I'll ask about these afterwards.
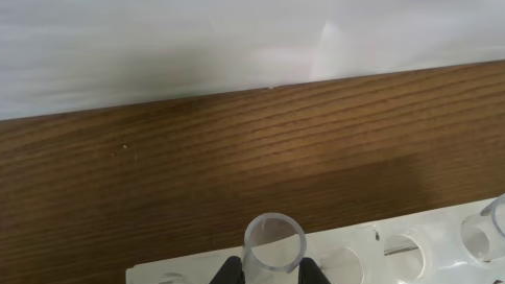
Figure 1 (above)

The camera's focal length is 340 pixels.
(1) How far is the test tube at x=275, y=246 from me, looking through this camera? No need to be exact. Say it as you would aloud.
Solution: twelve centimetres
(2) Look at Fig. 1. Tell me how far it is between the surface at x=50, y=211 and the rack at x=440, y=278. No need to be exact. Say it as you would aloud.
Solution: twenty-three centimetres
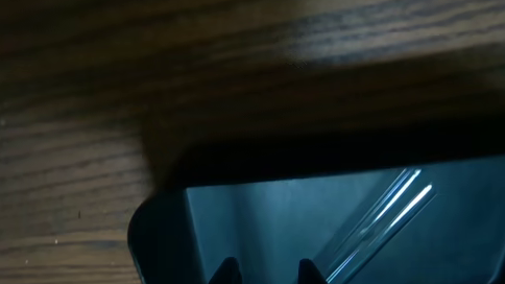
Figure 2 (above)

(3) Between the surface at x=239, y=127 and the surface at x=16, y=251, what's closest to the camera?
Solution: the surface at x=239, y=127
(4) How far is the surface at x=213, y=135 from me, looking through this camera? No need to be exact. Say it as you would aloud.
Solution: thirteen centimetres
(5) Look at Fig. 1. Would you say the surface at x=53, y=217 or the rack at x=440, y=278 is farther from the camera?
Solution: the surface at x=53, y=217
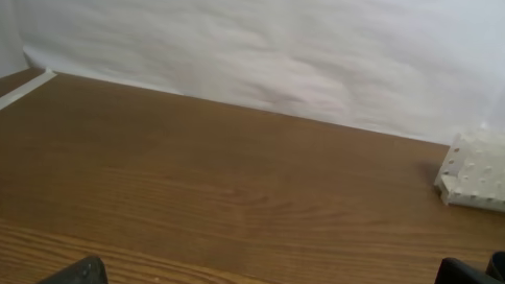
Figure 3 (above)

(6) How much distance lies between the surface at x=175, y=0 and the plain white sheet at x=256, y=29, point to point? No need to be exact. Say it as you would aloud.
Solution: fourteen centimetres
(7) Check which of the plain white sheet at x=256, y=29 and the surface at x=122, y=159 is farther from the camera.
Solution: the plain white sheet at x=256, y=29
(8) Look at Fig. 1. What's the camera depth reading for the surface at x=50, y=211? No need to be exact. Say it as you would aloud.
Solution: twenty-two centimetres
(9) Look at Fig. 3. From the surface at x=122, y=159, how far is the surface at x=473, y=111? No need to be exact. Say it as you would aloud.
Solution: fifty-seven centimetres
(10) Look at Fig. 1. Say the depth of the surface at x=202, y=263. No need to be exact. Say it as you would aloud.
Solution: twelve centimetres
